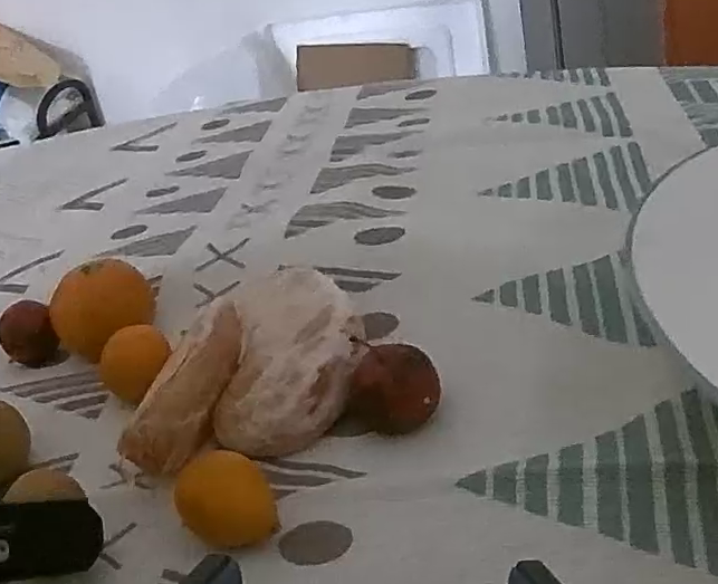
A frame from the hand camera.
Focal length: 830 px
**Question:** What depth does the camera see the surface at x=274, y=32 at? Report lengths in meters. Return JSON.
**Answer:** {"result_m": 1.762}

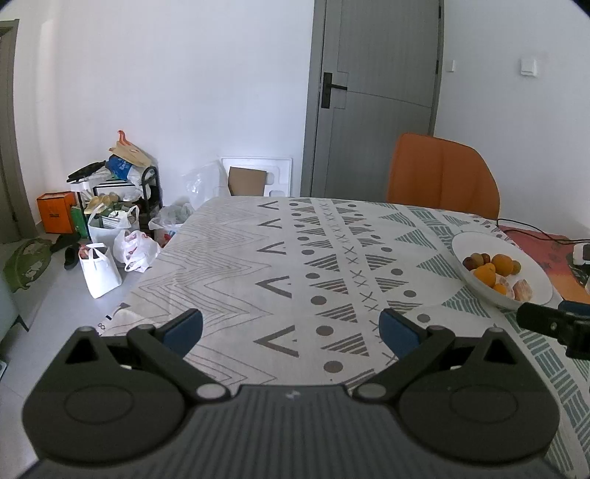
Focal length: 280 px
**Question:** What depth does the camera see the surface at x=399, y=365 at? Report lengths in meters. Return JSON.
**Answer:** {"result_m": 0.070}

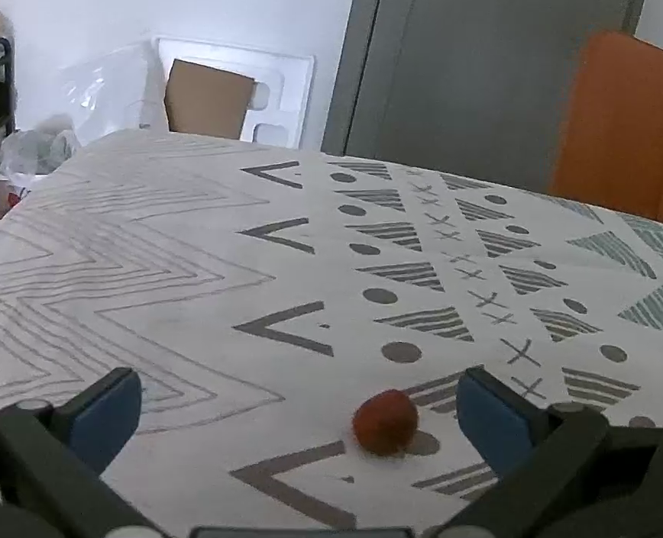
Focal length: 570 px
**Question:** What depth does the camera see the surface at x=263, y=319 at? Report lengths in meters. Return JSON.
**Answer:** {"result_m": 0.266}

